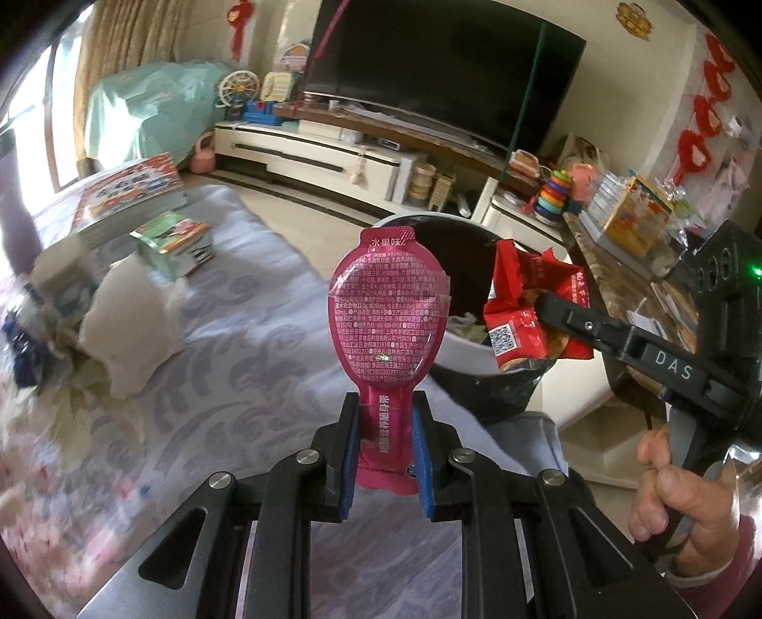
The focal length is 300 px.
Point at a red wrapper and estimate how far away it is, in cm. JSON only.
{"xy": [529, 304], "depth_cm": 14.7}
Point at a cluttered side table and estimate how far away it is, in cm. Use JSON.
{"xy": [588, 256], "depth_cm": 56.5}
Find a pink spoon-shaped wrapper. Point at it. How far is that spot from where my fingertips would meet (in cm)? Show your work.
Where the fingertips would meet: at (385, 405), depth ≈ 13.1 cm
Pink spoon-shaped wrapper: at (388, 314), depth ≈ 9.3 cm
Ahead = object depth - fingertip depth = 9.3 - 13.1 = -3.8 cm
Right of the fingertips ≈ 0.1 cm
Down from the fingertips ≈ -3.9 cm
Distance = √(ahead² + right² + down²) = √((-3.8)² + 0.1² + (-3.9)²) = 5.4 cm
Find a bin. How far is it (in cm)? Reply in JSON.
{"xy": [456, 350], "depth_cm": 17.7}
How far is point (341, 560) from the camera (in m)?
0.107
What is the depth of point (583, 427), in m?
0.662
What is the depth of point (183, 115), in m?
0.920
